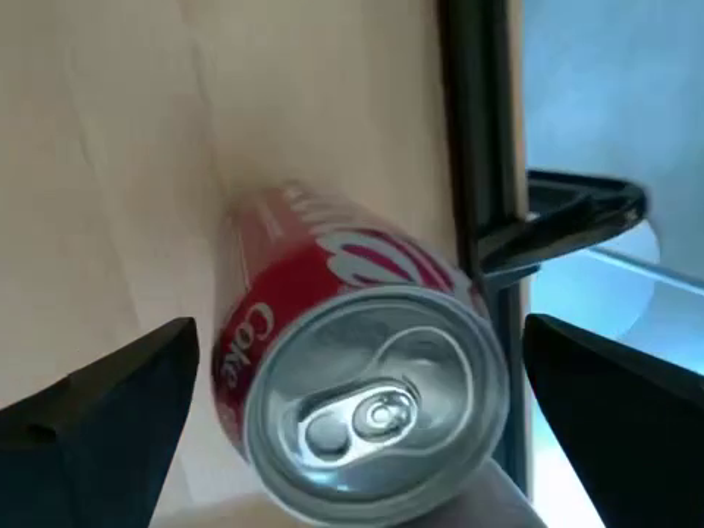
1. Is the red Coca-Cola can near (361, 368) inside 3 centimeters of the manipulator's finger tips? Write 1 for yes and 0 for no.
1
